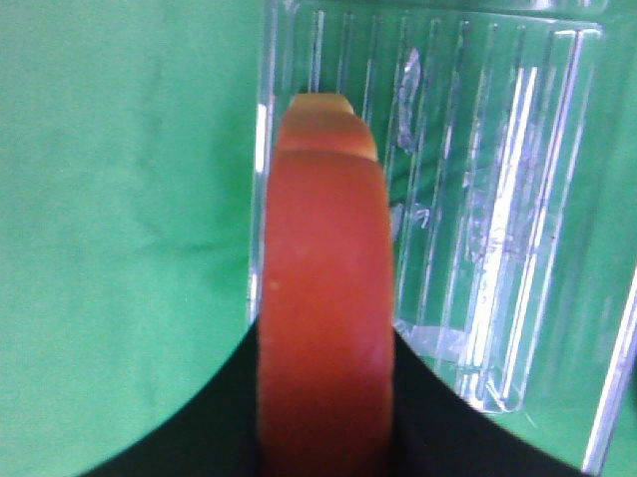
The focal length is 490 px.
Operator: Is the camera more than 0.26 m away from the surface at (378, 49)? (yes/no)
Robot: No
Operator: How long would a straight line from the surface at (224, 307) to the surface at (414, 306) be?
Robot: 0.083 m
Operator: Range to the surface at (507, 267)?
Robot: Close to 0.215 m.
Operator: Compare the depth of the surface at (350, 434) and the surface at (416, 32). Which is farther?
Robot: The surface at (416, 32) is further.
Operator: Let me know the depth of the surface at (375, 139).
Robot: 0.196 m from the camera.
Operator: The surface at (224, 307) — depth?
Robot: Roughly 0.214 m from the viewpoint.
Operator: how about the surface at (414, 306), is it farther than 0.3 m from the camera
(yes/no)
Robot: No
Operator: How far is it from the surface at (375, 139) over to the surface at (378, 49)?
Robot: My estimate is 0.034 m.
